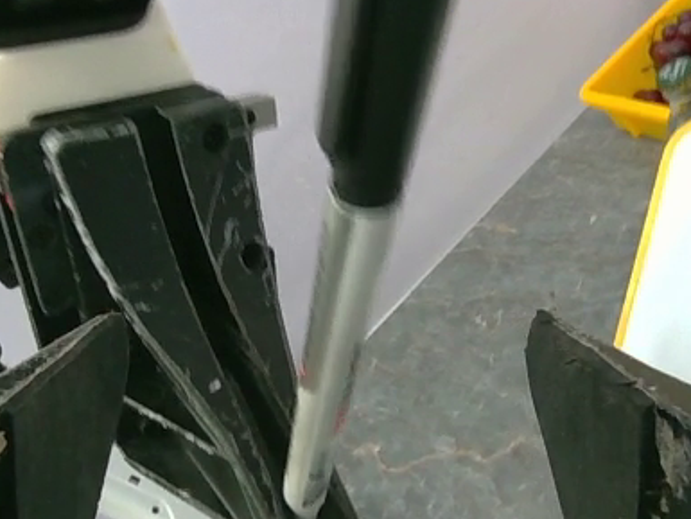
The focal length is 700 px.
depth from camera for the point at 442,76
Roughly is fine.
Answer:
84 cm
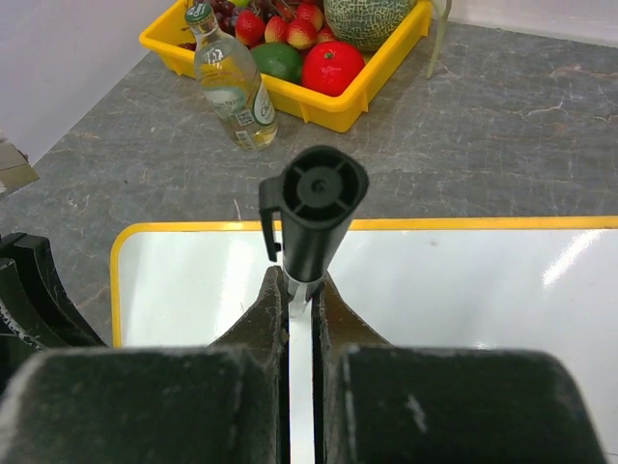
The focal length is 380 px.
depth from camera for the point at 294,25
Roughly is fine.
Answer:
47 cm
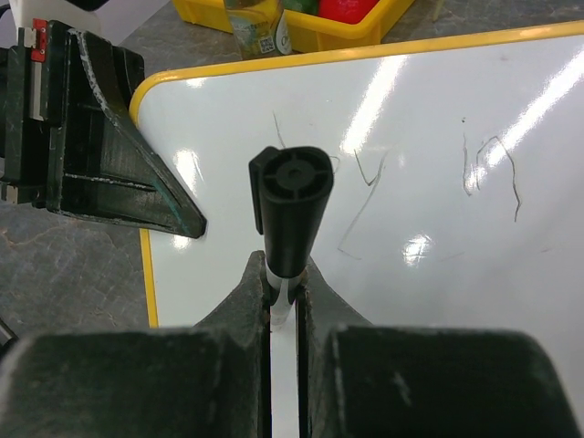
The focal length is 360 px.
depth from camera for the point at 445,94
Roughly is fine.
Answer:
17 cm
